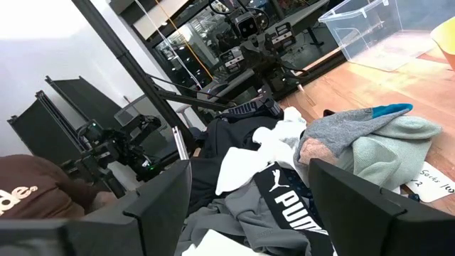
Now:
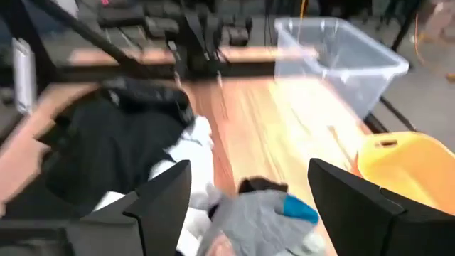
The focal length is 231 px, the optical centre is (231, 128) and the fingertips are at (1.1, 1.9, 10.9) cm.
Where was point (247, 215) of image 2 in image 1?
[330, 125]
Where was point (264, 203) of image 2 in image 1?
[346, 116]
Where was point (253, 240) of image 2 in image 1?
[338, 133]
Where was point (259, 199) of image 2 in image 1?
[340, 115]
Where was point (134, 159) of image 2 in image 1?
[241, 132]
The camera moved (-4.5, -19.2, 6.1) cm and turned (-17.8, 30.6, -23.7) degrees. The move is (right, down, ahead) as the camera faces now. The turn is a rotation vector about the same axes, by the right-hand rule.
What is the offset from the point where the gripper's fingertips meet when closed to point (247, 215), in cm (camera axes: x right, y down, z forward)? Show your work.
In image 1: (330, 125)
Lens distortion: small
With the camera's turn undone = (330, 125) rotated by (17.8, -30.6, 23.7) degrees = (213, 68)
Disparity in y = 68 - 215 = -147 px
Pixels from centre = 68 - 128 = -60 px
Depth = (focal length * move down - pixels from centre * move ahead) / disparity = (231 * (-19.2) - (-60) * 6.1) / (-147) = (-4435.2 - (-366)) / (-147) = -4069.2 / (-147) = 27.7 cm
Right of the camera ≈ 2.0 cm
Down from the camera ≈ 10.6 cm
From the fingertips = (right, down, depth) - fingertips = (2.0, 10.6, 27.7) - (1.1, 1.9, 10.9) = (0.9, 8.7, 16.8) cm
Between the fingers? no
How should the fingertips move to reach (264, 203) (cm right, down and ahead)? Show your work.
In image 1: (346, 116)
Lens distortion: small
With the camera's turn undone = (346, 116) rotated by (17.8, -30.6, 23.7) degrees = (228, 67)
Disparity in y = 67 - 203 = -136 px
Pixels from centre = 67 - 128 = -61 px
Depth = (focal length * move down - pixels from centre * move ahead) / disparity = (231 * (-19.2) - (-61) * 6.1) / (-136) = (-4435.2 - (-372.1)) / (-136) = -4063.1 / (-136) = 29.9 cm
Right of the camera = (x - centre x) * depth / focal length = (264 - 231) * 29.9 / 231 = 4.3 cm
Down from the camera = (y - centre y) * depth / focal length = (203 - 128) * 29.9 / 231 = 9.7 cm
From the fingertips = (right, down, depth) - fingertips = (4.3, 9.7, 29.9) - (1.1, 1.9, 10.9) = (3.2, 7.8, 19.0) cm
Between the fingers? no
